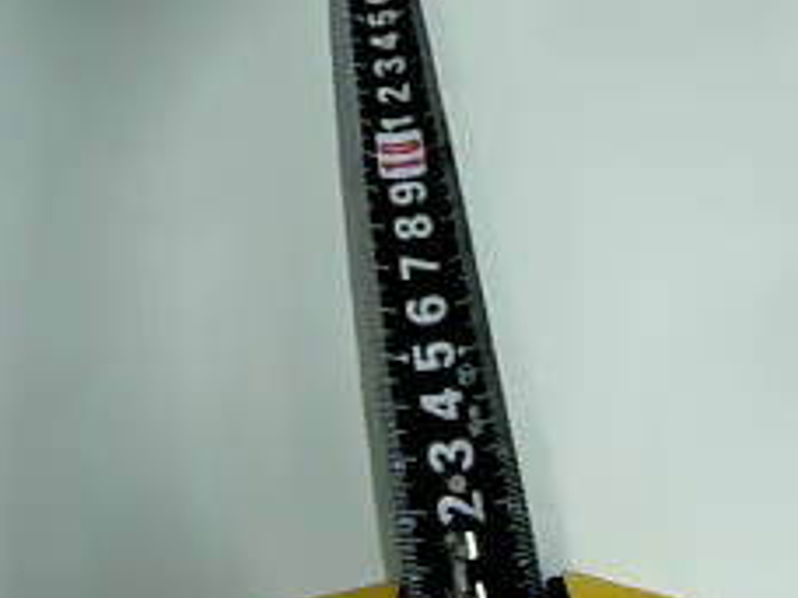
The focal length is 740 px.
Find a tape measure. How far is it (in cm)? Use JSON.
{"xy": [467, 568], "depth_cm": 11.6}
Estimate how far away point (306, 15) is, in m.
0.218
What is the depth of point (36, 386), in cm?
15.5
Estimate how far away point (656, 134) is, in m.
0.183
